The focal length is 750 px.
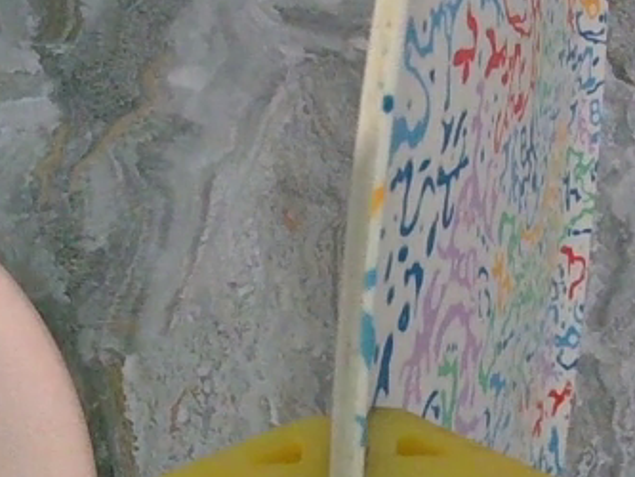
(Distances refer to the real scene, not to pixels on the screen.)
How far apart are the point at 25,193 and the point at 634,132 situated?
0.842 feet

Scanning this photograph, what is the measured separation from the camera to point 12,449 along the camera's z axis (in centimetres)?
22.1

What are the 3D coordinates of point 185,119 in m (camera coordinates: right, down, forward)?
(-0.048, -0.044, 0.273)

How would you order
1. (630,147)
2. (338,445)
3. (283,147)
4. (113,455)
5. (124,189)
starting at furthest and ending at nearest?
(630,147) > (283,147) > (124,189) > (113,455) > (338,445)

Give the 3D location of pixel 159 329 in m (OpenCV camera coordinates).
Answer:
(-0.051, 0.029, 0.248)

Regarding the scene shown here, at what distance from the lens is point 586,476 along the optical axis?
27.3 cm

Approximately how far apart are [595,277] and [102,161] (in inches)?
7.75

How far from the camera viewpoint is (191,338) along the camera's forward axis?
0.818 ft

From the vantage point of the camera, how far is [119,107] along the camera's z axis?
267 mm

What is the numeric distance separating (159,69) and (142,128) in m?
0.03

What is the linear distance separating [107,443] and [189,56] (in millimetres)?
140

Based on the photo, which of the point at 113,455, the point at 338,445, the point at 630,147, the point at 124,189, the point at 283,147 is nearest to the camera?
the point at 338,445

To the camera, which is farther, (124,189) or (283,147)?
(283,147)

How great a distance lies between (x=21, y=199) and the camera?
0.25 metres

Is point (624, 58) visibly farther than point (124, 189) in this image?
Yes

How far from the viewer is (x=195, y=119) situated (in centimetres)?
27.4

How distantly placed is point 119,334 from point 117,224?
0.122 feet

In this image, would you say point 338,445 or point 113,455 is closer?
point 338,445

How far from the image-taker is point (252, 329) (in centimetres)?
25.6

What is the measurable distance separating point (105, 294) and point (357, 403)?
191mm

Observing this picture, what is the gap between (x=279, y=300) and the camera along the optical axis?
0.26 meters

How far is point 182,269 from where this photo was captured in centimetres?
25.5

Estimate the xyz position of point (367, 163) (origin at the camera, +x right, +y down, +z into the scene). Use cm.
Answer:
(0.5, -0.7, 6.8)
